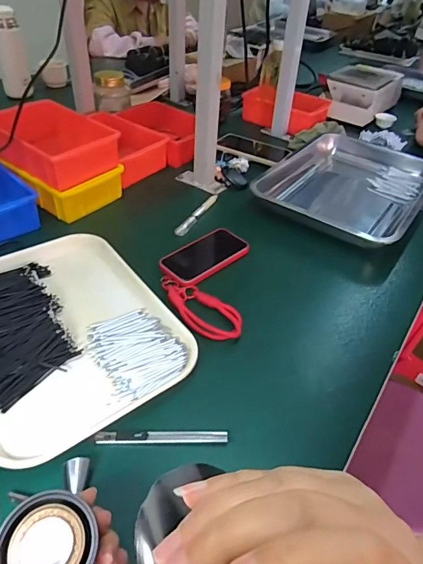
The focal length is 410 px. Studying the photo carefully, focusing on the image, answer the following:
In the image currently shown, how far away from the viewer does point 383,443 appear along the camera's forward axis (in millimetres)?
748

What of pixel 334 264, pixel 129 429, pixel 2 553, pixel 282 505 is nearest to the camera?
pixel 282 505

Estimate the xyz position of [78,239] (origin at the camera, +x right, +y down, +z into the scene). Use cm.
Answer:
(-19.5, -6.3, 60.4)

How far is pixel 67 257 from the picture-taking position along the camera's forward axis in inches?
23.24

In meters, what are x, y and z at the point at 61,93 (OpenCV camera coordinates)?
(-0.413, -0.519, 1.118)

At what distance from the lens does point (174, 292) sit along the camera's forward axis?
55.3 centimetres

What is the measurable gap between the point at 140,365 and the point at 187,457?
108mm

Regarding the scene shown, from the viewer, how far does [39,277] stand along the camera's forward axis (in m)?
0.551

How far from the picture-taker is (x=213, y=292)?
2.015 feet

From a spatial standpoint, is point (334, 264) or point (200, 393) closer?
point (200, 393)

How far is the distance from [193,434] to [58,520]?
0.153m

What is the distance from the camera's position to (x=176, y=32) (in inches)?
38.72

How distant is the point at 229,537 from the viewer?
13.0 cm

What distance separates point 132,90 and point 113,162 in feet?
1.848

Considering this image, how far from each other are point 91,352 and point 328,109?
86.9 cm

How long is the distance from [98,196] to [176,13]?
0.581 m

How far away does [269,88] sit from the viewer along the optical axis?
3.194 ft

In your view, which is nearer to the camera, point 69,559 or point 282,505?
point 282,505

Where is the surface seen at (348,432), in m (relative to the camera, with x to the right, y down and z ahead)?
(0.140, 0.153, 0.425)

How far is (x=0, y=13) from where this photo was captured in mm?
918

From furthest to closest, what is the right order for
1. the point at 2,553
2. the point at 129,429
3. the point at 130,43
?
1. the point at 130,43
2. the point at 129,429
3. the point at 2,553

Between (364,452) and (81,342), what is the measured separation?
21.43 inches

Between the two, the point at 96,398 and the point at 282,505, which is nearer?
the point at 282,505
